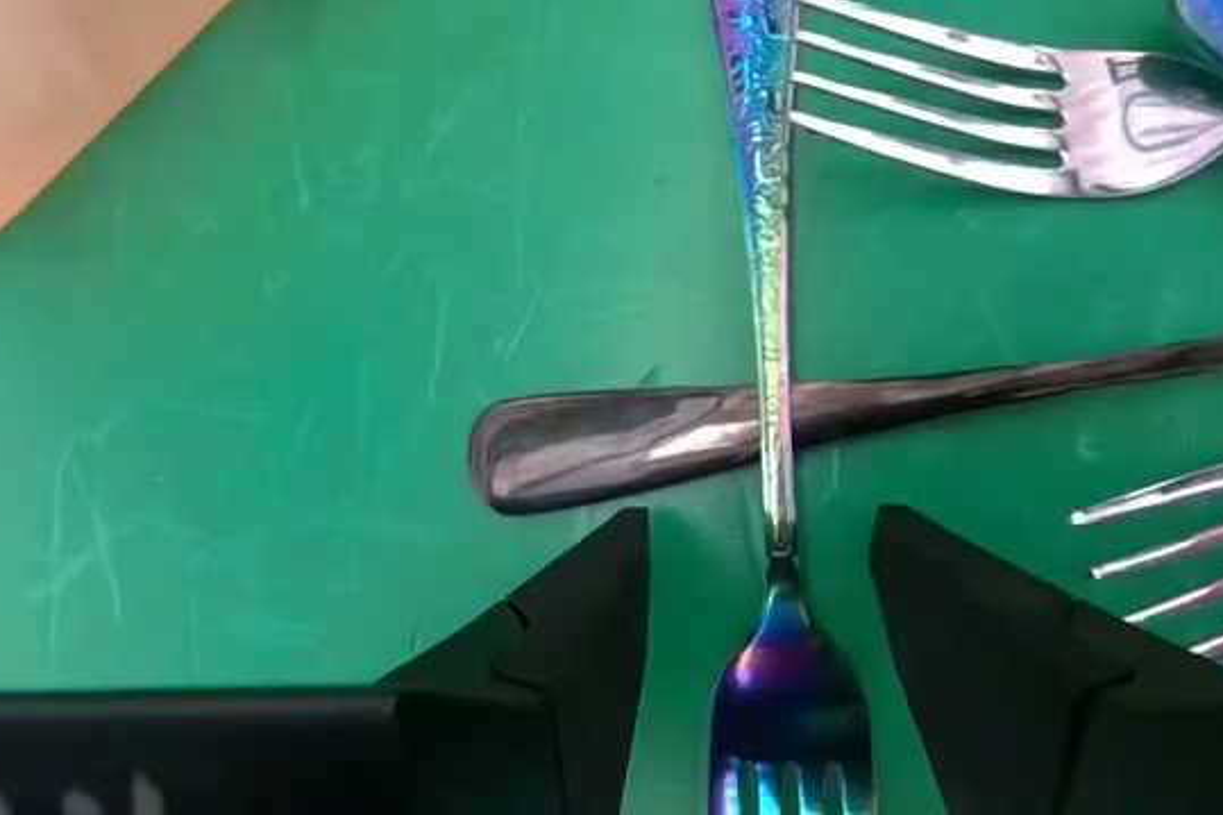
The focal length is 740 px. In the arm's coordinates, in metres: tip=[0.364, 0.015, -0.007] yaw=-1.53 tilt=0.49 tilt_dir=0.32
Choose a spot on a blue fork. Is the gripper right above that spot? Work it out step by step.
Blue fork: at (763, 339)
Where the gripper would land: (765, 541)
Error right in the image ≈ 0.000 m
Error up in the image ≈ 0.030 m
Image right, in the arm's axes = (cos(yaw), sin(yaw)) = (cos(-1.53), sin(-1.53)) = (0.041, -0.999)
Image up, in the arm's axes = (-sin(yaw), cos(yaw)) = (0.999, 0.041)
Move = error right × image right + error up × image up = 0.000 × (0.041, -0.999) + 0.030 × (0.999, 0.041) = (0.030, 0.001) m
Goal = tip + move = (0.364, 0.015) + (0.030, 0.001) = (0.394, 0.016) m
Distance to move = √(0.030² + 0.001²) = 0.030 m
Lined up (within 0.02 m)? 0.030 ≥ 0.02, so no
